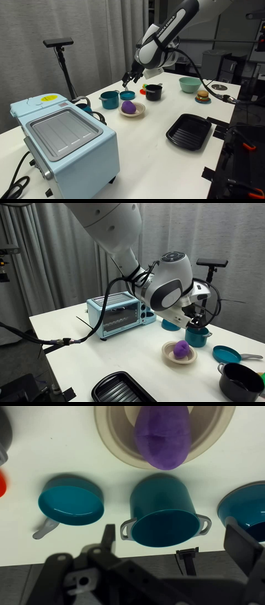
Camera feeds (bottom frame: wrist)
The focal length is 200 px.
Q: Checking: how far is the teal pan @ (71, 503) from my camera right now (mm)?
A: 395
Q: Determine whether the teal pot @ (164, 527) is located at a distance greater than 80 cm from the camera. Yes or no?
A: No
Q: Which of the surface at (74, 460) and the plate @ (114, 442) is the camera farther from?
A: surface at (74, 460)
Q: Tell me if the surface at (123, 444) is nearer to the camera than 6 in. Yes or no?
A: No
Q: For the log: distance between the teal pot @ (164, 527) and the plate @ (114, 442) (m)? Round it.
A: 0.20
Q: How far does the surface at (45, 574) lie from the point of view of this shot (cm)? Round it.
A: 10
